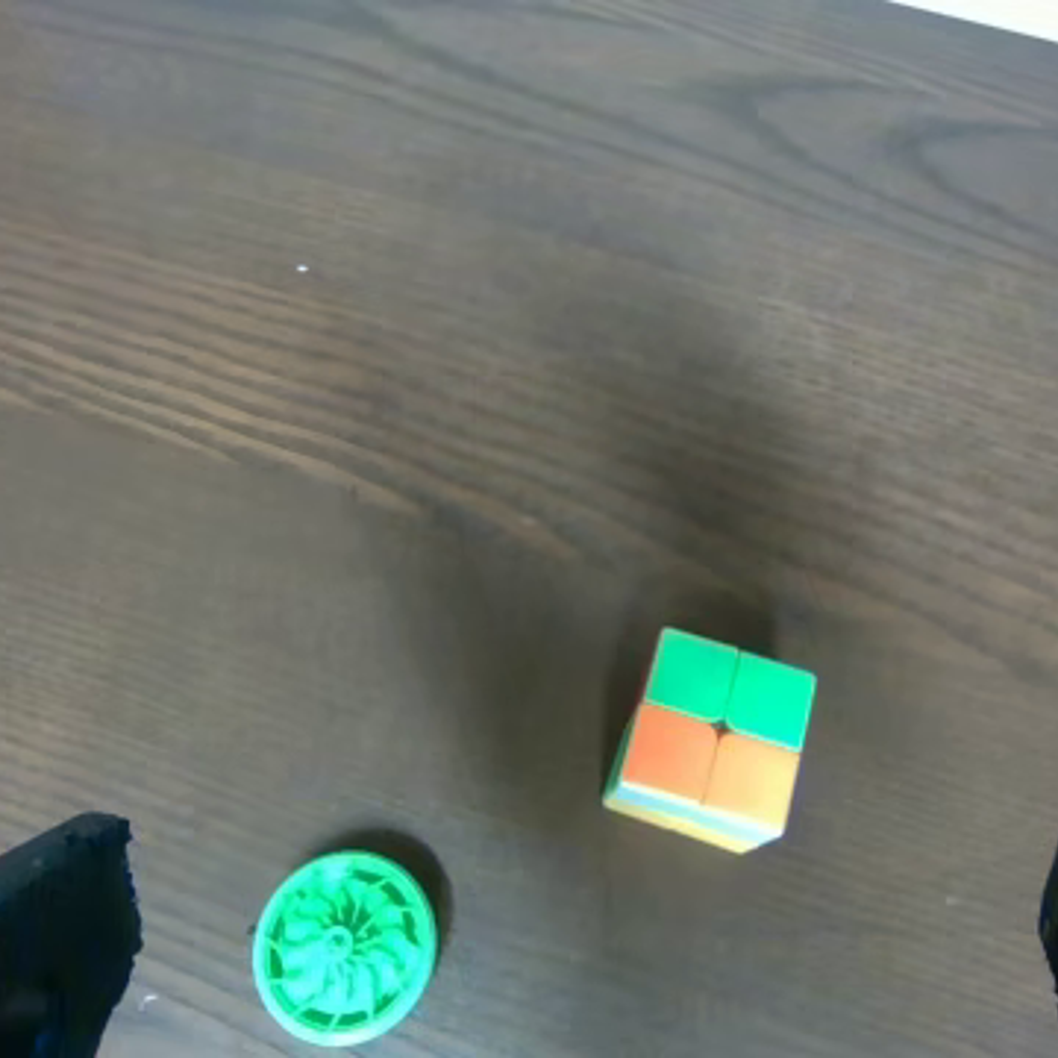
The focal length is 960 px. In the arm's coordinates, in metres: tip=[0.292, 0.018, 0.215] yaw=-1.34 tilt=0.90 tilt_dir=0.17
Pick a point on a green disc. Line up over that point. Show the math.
Green disc: pixel (345, 941)
Where the gripper would land: (514, 945)
Error right in the image ≈ -0.049 m
Error up in the image ≈ -0.001 m
Image right, in the arm's axes = (cos(yaw), sin(yaw)) = (cos(-1.34), sin(-1.34)) = (0.229, -0.973)
Image up, in the arm's axes = (-sin(yaw), cos(yaw)) = (0.973, 0.229)
Move = error right * image right + error up * image up = -0.049 * (0.229, -0.973) + (-0.001) * (0.973, 0.229) = (-0.012, 0.047) m
Goal = tip + move = (0.292, 0.018) + (-0.012, 0.047) = (0.280, 0.065) m
Length of the move = sqrt((-0.012)^2 + 0.047^2) = 0.049 m
Lined up before the move (within 0.02 m)? 0.049 >= 0.02, so no
